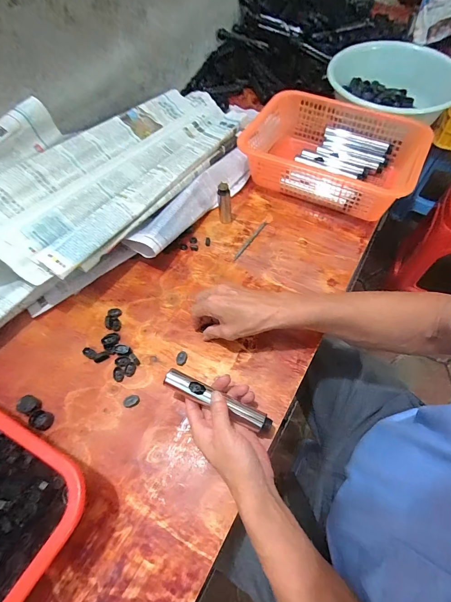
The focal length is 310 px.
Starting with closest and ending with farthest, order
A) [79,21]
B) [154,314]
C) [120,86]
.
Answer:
[154,314] → [79,21] → [120,86]

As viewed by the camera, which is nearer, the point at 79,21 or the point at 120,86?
the point at 79,21

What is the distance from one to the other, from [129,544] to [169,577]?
60 millimetres

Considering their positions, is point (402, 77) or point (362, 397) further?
point (402, 77)

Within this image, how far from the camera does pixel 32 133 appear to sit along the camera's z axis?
571mm

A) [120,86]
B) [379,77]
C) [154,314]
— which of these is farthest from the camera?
[379,77]

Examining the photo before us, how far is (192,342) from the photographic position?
0.488m

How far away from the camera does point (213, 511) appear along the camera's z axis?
1.173 feet

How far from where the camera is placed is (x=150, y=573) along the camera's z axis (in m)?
0.329

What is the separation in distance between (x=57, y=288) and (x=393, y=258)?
1.286 meters

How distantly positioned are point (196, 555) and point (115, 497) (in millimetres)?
123

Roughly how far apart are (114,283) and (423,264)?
39.87 inches

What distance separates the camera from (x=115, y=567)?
0.335m

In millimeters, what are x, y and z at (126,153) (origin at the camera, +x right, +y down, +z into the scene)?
(-184, -275, 630)

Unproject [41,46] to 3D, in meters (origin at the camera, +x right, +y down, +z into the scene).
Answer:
(-0.296, -0.407, 0.565)

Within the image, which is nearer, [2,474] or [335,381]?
[2,474]

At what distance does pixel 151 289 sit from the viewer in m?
0.551

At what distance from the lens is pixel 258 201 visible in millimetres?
656

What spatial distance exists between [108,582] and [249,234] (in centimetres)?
56.0

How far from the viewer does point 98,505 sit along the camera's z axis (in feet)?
1.214

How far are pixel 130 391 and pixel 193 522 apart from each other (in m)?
0.195

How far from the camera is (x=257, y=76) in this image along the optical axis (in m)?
0.866

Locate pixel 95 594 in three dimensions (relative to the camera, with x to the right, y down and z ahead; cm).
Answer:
(-14.6, 33.1, 32.3)
